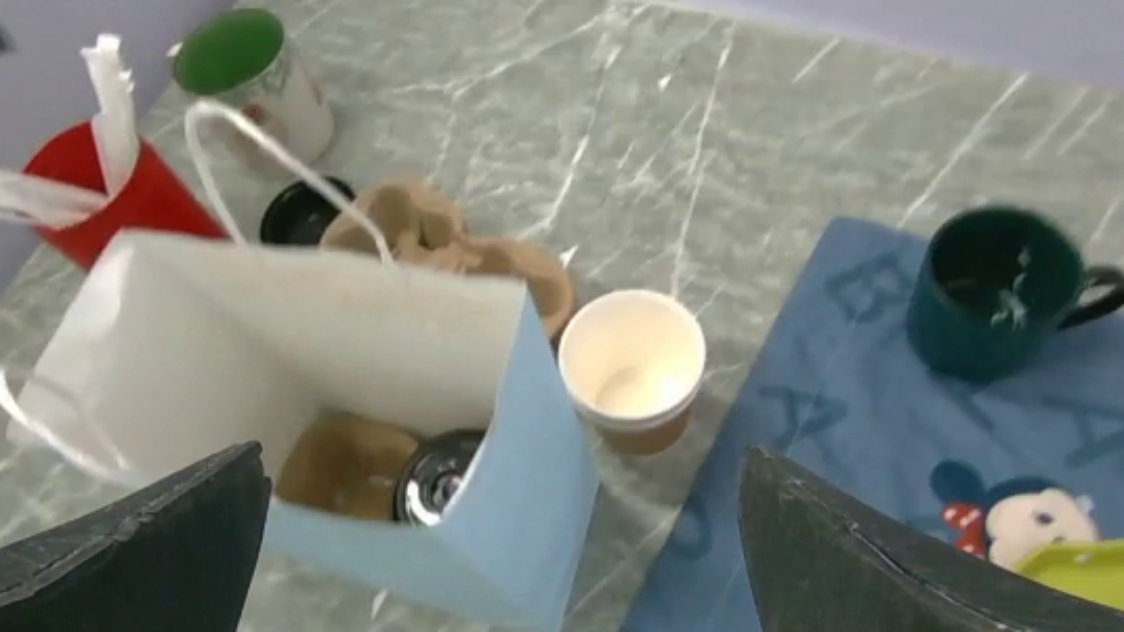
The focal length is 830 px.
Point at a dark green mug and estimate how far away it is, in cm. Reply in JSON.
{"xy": [990, 290], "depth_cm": 55.7}
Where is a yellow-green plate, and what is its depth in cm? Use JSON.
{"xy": [1112, 578], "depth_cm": 47.8}
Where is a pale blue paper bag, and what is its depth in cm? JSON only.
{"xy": [543, 496], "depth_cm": 42.3}
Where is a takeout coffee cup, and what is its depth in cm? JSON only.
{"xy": [631, 368], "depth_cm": 51.4}
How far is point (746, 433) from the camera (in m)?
0.57
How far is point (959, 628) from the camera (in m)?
0.07
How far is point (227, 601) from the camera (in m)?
0.13
